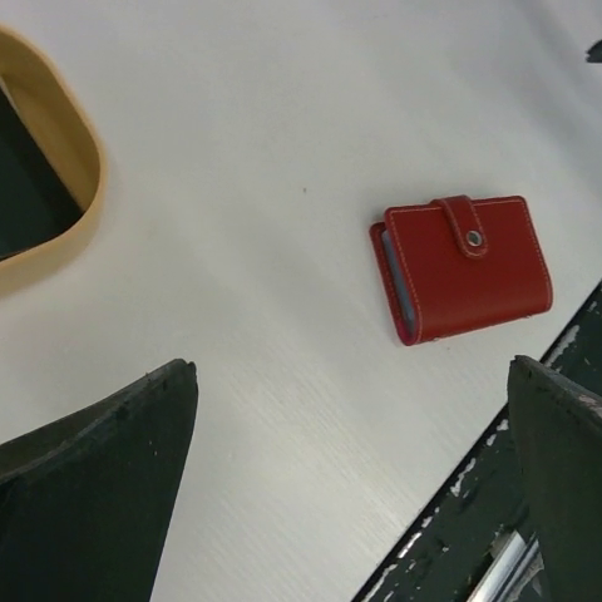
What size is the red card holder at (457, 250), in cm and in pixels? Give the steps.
Physical size ≈ 7.7 cm
Edge pixels: (445, 198), (477, 327)
Apparent size = √((477 - 445)² + (327 - 198)²) = 133 px
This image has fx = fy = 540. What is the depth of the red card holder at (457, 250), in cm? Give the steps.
Distance = focal length · physical size / apparent size = 540 · 7.7 / 133 = 31.3 cm
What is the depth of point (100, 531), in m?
0.092
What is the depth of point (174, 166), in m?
0.273
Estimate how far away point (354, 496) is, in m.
0.275
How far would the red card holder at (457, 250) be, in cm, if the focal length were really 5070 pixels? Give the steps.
Distance = focal length · physical size / apparent size = 5070 · 7.7 / 133 = 293.5 cm
